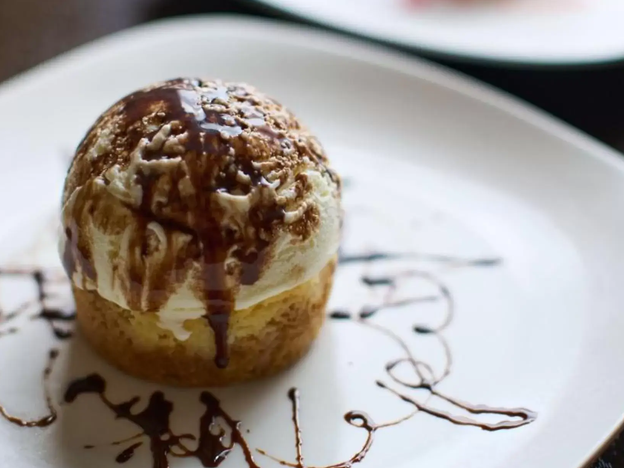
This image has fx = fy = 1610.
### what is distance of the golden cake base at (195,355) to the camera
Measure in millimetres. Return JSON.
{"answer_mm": 405}

